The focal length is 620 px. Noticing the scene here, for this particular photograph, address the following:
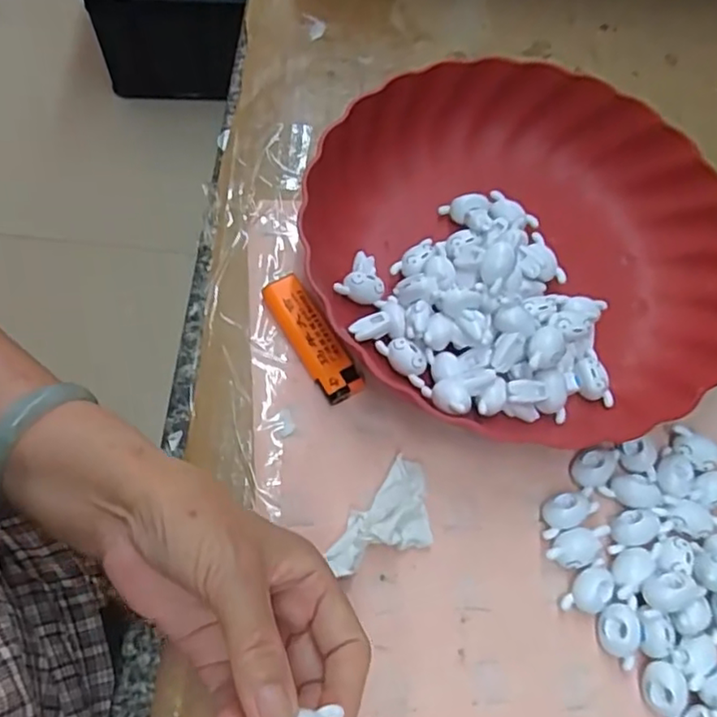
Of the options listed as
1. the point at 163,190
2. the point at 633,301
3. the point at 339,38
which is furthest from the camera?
the point at 163,190

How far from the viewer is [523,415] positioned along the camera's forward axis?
0.350 m

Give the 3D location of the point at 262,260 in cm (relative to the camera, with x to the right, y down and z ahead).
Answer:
(-6.0, -6.0, 38.3)

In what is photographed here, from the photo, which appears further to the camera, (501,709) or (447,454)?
(447,454)

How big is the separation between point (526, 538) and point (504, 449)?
49 millimetres

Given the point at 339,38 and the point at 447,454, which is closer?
the point at 447,454

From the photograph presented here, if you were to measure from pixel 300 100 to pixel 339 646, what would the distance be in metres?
0.359

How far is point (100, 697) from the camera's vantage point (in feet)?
1.016

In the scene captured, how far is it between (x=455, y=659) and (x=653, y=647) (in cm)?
9.4

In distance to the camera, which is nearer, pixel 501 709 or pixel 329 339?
pixel 501 709

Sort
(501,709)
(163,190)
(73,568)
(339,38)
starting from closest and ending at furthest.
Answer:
(501,709) → (73,568) → (339,38) → (163,190)

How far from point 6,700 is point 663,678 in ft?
0.929

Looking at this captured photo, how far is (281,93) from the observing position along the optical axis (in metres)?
0.446

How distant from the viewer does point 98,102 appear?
150.4cm

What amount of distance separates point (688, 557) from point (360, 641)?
0.179m

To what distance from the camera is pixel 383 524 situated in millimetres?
302

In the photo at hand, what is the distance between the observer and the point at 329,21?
0.488 m

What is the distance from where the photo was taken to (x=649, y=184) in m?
0.415

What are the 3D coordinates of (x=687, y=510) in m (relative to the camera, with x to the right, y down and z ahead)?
(0.171, 0.080, 0.336)

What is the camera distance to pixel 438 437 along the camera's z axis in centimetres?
34.6

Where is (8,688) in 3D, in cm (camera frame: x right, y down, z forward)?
(-12.6, 11.9, 20.7)

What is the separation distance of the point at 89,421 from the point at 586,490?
0.839 ft

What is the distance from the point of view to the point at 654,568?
12.43 inches
